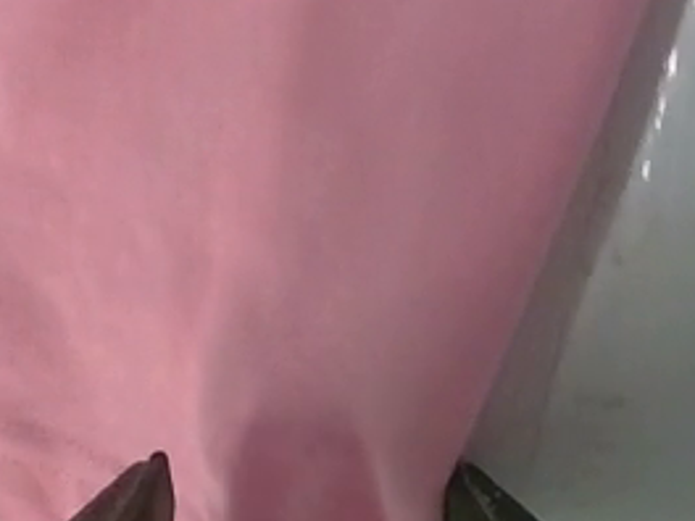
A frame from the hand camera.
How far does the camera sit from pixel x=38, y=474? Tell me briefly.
The distance from the camera to pixel x=38, y=474 is 7.4 inches.
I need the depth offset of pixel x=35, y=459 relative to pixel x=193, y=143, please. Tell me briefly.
The distance from the camera to pixel x=35, y=459 exceeds that to pixel x=193, y=143 by 1.3 inches.
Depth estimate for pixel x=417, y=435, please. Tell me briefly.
In this image, the depth of pixel x=417, y=435 is roughly 5.7 inches.
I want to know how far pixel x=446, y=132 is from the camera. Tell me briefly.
The estimated depth of pixel x=446, y=132 from the camera is 5.2 inches.
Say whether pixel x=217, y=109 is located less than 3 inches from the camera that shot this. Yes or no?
No.
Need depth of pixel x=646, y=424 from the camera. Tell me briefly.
The camera sees pixel x=646, y=424 at a depth of 5.2 inches.
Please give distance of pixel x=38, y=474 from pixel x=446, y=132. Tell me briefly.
Pixel x=38, y=474 and pixel x=446, y=132 sit about 4.2 inches from each other.
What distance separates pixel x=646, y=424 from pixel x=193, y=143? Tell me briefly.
The distance separating pixel x=646, y=424 and pixel x=193, y=143 is roughly 3.0 inches.
